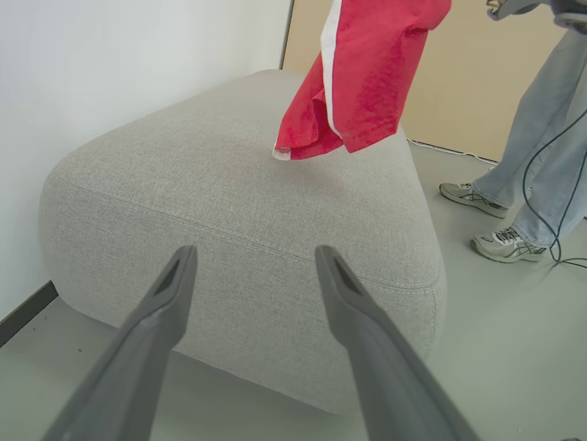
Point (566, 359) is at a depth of 74.7 centimeters.
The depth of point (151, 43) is 60.2 centimeters.
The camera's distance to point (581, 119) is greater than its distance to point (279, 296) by 50.4 centimeters.
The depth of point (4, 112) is 35.9 centimeters.
